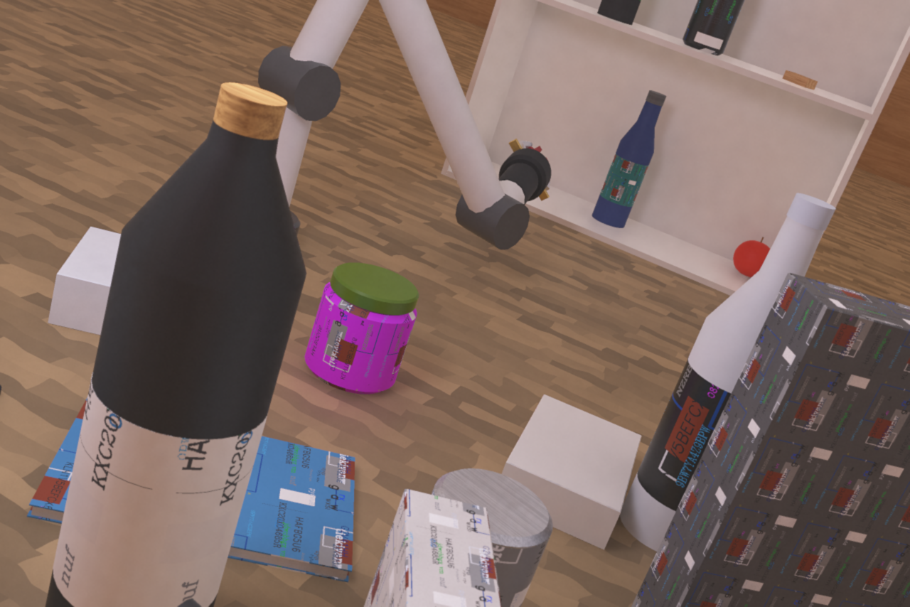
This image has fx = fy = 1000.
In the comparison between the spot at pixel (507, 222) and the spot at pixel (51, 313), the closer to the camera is the spot at pixel (51, 313).
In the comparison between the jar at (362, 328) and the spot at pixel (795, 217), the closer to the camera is the spot at pixel (795, 217).
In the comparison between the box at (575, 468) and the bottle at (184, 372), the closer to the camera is the bottle.
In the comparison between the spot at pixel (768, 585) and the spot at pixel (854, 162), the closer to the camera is the spot at pixel (768, 585).
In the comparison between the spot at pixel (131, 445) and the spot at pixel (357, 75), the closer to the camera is the spot at pixel (131, 445).
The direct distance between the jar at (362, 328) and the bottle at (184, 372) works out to 41.3 cm.
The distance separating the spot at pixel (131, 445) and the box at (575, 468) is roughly 43.2 cm.
